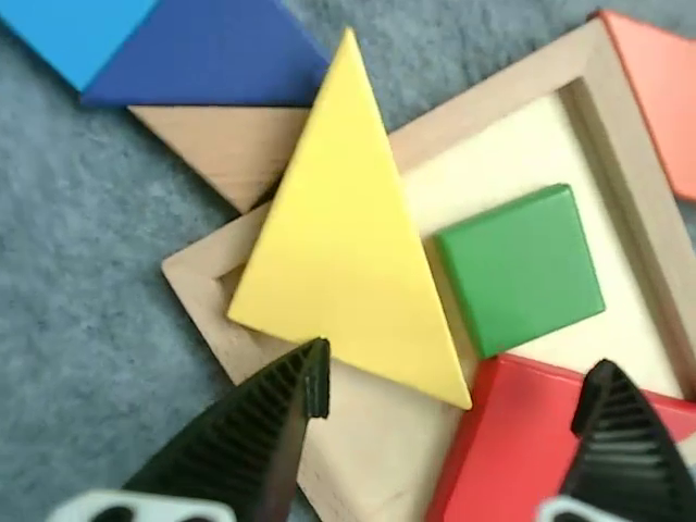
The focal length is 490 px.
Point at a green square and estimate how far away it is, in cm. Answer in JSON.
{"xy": [518, 265], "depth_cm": 12.2}
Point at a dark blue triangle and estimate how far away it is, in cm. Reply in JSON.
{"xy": [199, 51], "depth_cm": 10.9}
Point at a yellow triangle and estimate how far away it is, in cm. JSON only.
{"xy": [337, 271], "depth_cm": 11.1}
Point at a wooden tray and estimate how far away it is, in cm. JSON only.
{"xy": [557, 119], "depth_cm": 12.6}
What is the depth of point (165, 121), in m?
0.111
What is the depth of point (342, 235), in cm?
10.8
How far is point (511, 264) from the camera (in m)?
0.122
